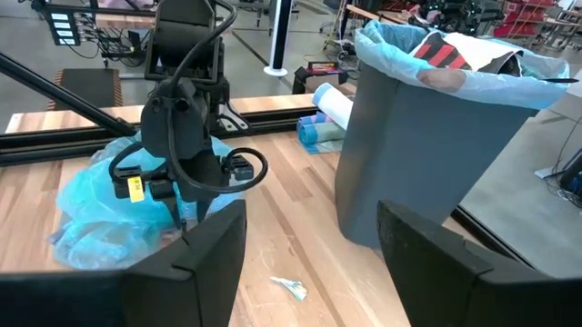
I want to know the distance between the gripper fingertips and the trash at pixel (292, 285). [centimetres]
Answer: Measured at the fingertips, my distance to the trash at pixel (292, 285) is 31.4 cm.
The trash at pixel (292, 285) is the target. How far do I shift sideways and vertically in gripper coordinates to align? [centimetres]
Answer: The sideways and vertical offset from the gripper's axis to the trash at pixel (292, 285) is 0.9 cm to the left and 23.4 cm down.
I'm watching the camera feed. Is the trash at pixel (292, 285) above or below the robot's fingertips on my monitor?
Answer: In the image, the trash at pixel (292, 285) is below the robot's fingertips.
